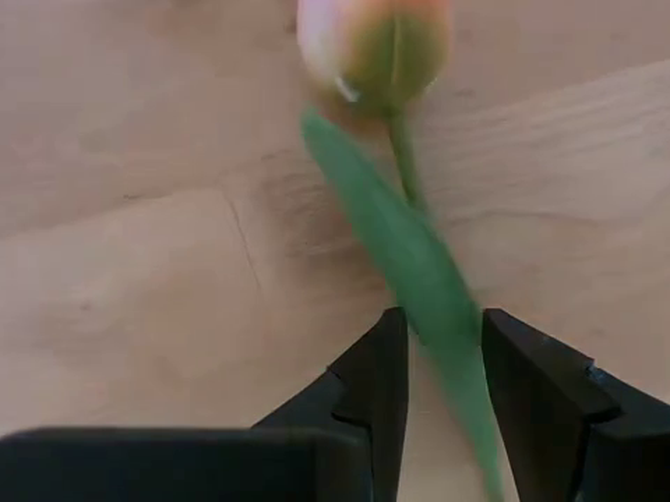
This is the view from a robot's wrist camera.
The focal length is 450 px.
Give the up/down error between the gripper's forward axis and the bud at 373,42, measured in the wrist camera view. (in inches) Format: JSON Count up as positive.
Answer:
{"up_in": 2.6}
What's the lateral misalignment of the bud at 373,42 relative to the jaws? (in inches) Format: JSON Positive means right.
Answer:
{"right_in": -0.6}
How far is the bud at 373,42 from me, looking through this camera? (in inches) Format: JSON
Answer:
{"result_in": 4.0}
